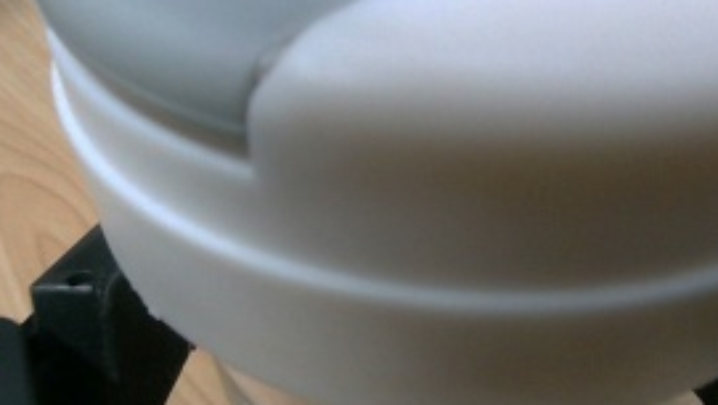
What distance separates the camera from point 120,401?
73mm

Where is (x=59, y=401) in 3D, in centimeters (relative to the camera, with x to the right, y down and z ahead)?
(-3.7, 2.5, 7.2)

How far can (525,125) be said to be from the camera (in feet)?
0.131

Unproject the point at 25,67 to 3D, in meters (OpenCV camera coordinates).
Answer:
(-0.152, -0.061, 0.258)

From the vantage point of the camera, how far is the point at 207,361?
147 mm

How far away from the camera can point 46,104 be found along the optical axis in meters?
0.237

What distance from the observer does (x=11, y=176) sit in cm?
20.7

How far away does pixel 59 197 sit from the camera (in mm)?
197

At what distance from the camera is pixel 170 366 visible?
87 millimetres

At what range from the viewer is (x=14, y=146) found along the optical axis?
0.218 meters

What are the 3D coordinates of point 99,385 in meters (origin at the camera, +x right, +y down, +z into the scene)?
(-0.033, 0.023, 0.072)

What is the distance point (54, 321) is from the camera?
0.230 ft

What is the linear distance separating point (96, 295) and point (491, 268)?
0.048m
